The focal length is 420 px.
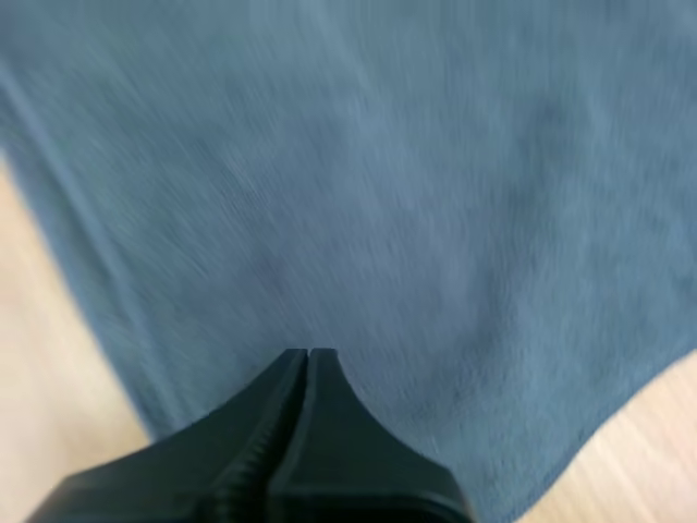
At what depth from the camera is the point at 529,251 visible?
0.517ft

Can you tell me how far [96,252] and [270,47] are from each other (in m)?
0.087

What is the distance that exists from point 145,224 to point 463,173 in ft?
0.357

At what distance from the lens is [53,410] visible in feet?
0.392

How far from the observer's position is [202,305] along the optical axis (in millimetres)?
130

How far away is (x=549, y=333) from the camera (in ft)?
0.518

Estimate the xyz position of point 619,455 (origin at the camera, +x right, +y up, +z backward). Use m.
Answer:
(0.102, -0.076, -0.162)

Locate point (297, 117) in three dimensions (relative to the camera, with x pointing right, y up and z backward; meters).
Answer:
(-0.020, 0.048, -0.143)

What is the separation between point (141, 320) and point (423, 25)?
142 millimetres

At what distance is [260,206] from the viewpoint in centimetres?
13.8

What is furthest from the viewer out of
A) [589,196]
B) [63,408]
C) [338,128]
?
[589,196]

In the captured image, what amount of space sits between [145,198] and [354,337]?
7.9 cm

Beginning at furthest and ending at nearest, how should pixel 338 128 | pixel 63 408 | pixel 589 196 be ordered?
pixel 589 196, pixel 338 128, pixel 63 408

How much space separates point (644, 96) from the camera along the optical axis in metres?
0.179

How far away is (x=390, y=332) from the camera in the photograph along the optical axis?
142 mm

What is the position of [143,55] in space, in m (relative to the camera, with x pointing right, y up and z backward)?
(-0.068, 0.065, -0.134)

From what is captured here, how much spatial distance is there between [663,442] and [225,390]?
0.171 meters

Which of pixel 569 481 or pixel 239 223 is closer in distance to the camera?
pixel 239 223

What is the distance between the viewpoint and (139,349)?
0.125m

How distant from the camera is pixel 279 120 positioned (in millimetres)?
142

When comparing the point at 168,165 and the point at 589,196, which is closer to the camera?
the point at 168,165

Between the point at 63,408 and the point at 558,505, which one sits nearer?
the point at 63,408

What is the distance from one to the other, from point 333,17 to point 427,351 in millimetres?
122
